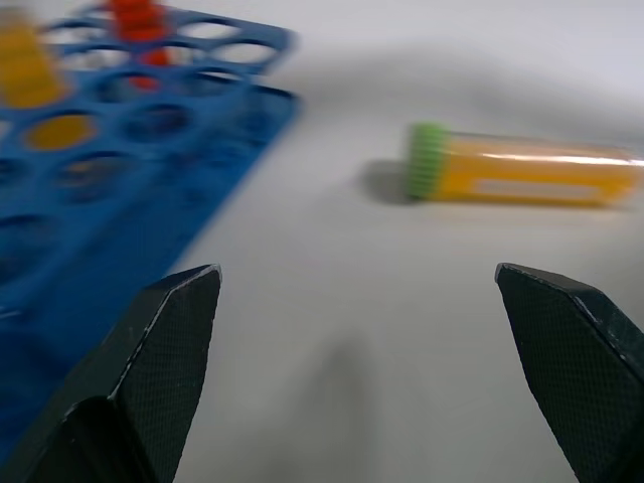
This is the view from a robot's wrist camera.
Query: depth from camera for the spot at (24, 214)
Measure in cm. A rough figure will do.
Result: 12 cm, roughly.
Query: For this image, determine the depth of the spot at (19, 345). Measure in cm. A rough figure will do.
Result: It's roughly 10 cm from the lens.
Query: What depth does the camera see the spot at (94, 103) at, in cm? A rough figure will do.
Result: I'd estimate 16 cm.
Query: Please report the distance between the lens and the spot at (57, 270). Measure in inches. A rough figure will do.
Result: It's 4 in away.
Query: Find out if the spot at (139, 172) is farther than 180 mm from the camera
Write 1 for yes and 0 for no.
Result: 0
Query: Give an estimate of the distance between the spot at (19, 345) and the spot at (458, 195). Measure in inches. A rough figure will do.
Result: About 7 in.
